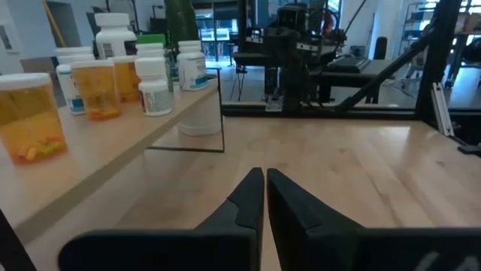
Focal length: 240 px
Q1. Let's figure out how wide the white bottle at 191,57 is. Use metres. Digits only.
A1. 0.048

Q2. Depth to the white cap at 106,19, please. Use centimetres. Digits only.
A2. 38.5

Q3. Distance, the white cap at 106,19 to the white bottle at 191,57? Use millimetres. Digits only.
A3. 144

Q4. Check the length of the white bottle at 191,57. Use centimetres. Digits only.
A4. 8.2

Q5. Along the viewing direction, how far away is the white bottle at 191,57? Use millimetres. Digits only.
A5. 412

